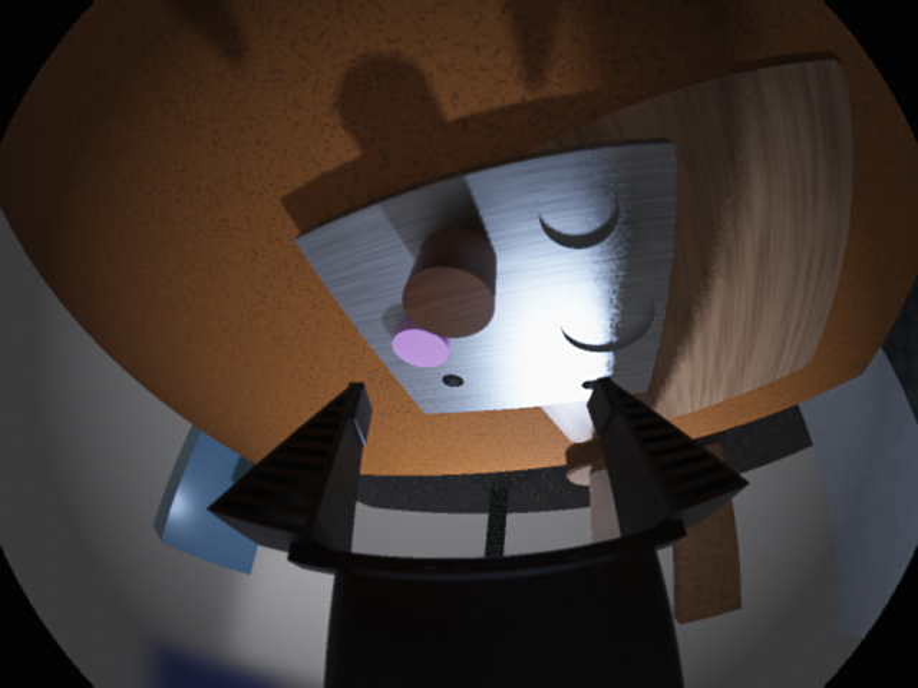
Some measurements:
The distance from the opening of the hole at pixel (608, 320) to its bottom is 0.3 cm.
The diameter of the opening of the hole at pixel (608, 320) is 5.2 cm.
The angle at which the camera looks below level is 41 deg.
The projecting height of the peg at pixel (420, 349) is 0.8 cm.
